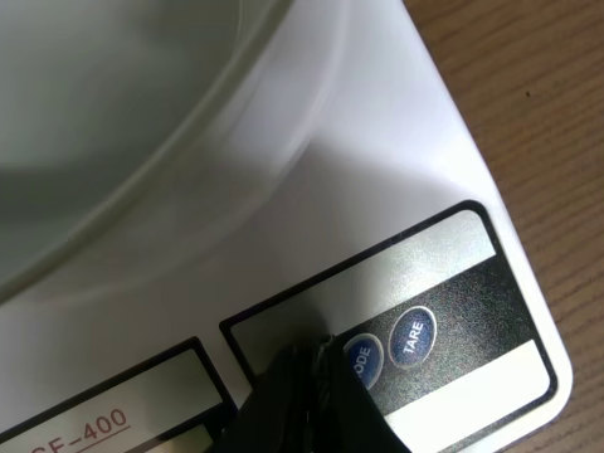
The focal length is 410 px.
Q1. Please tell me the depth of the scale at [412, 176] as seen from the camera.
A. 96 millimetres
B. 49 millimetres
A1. A

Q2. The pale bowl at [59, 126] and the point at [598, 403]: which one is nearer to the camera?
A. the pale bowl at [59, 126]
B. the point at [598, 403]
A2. A

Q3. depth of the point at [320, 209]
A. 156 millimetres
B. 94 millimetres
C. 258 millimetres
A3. B

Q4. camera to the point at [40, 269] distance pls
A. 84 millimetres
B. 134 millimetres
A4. A

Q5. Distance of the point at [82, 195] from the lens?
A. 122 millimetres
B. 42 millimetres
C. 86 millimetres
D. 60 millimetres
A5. C

